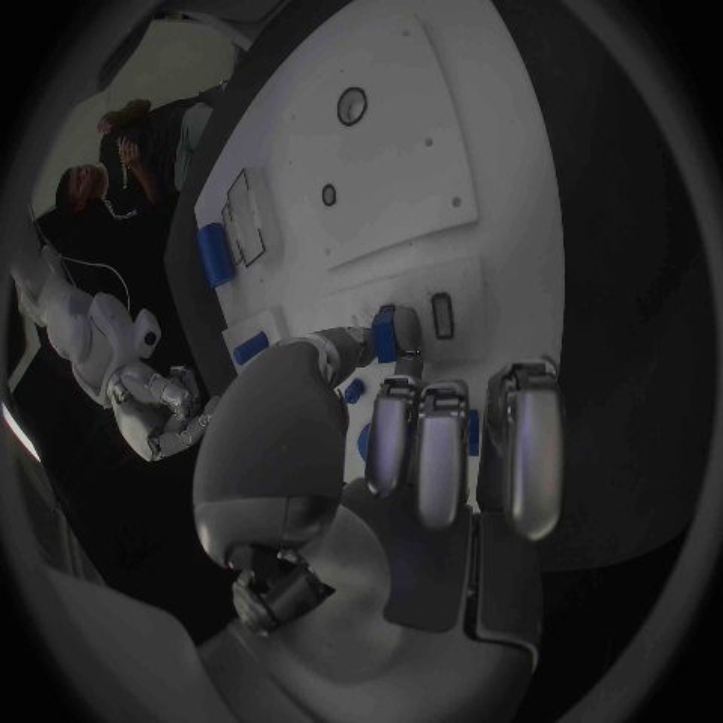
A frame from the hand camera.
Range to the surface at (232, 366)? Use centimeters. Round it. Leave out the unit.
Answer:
33
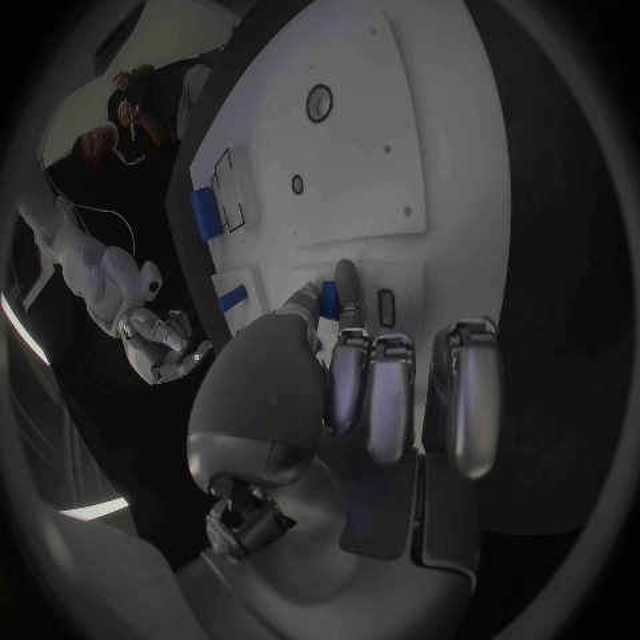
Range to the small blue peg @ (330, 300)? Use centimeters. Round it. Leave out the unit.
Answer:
13
